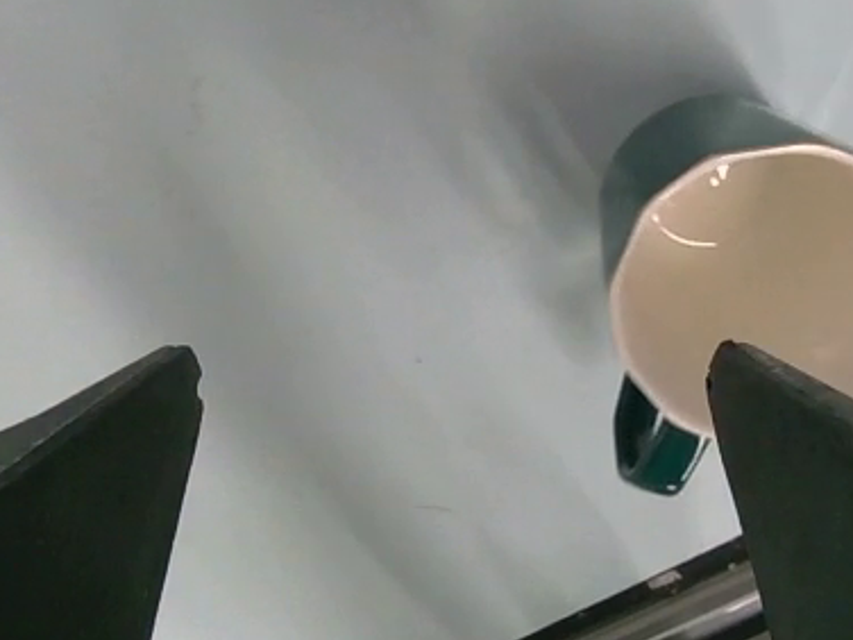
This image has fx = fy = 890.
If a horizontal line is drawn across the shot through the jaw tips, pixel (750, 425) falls below it.
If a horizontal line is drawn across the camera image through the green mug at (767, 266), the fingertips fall below it.
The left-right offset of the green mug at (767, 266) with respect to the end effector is 10.2 cm to the right.
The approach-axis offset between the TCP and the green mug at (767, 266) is 9.9 cm.
